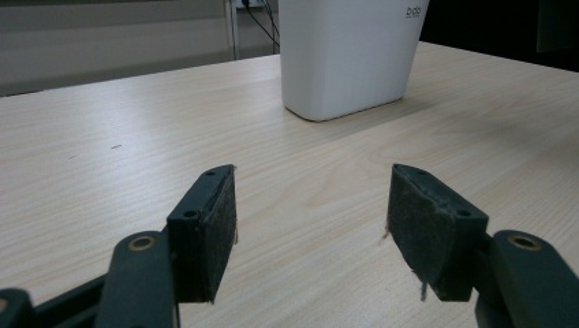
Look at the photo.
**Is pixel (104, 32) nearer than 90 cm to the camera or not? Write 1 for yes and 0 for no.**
0

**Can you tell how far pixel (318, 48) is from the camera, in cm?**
Roughly 25.2 cm from the viewpoint.

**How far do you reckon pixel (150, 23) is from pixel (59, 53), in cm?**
Around 40.2 cm, point to point.

